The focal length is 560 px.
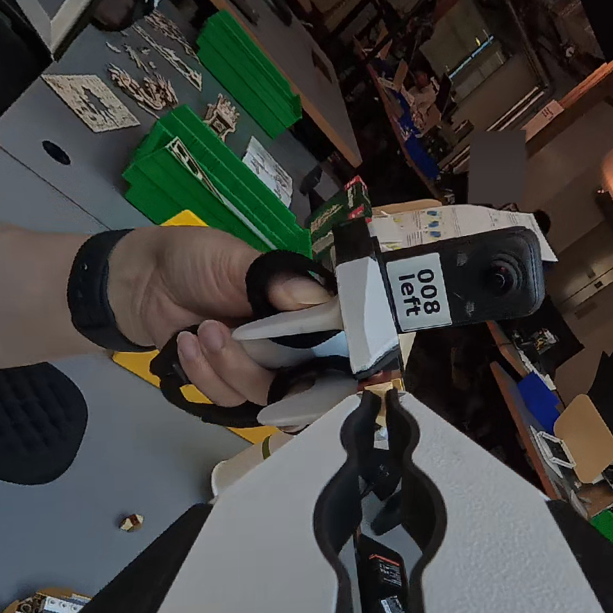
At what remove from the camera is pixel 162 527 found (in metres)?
0.512

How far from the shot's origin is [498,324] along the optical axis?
2682mm

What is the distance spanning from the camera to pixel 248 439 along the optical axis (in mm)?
699

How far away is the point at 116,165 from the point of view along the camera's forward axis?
0.944m

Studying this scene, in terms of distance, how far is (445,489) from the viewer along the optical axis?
9.0 cm

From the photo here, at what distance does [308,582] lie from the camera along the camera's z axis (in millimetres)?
73
